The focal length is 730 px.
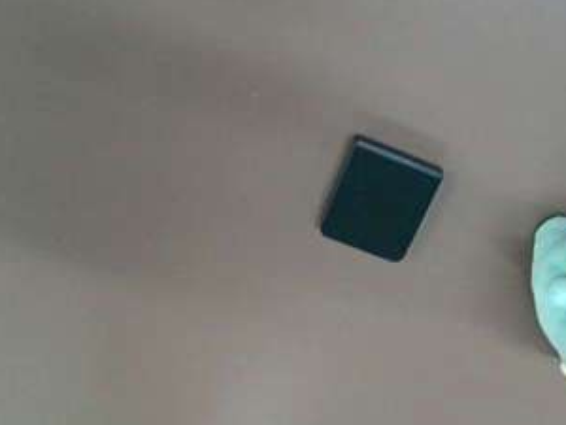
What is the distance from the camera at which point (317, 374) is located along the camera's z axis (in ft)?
2.100

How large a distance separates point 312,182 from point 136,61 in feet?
0.518

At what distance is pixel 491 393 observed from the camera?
627 millimetres

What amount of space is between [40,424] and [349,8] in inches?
18.57

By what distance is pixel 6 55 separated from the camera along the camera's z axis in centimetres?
55.9

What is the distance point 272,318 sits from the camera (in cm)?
62.2

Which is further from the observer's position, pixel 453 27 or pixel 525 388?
pixel 525 388

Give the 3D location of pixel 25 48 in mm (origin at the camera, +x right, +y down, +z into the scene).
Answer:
(-188, -121, 555)

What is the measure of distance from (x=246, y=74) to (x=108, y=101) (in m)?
0.107

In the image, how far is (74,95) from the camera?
564mm

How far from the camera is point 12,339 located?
2.174 ft

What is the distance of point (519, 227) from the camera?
56.2 cm

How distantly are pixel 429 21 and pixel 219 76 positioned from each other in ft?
0.517

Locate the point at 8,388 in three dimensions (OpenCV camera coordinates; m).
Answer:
(-0.246, 0.158, 0.685)

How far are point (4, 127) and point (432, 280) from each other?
0.356m

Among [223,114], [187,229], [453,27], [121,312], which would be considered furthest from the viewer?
[121,312]

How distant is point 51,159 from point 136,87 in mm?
93

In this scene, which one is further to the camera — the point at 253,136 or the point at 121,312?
the point at 121,312

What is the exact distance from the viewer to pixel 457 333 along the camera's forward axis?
0.607m

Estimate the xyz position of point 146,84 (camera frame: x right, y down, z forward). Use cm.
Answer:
(-10.0, -9.5, 55.4)

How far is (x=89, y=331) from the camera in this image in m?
0.649

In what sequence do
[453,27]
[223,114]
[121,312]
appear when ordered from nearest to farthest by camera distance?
[453,27], [223,114], [121,312]
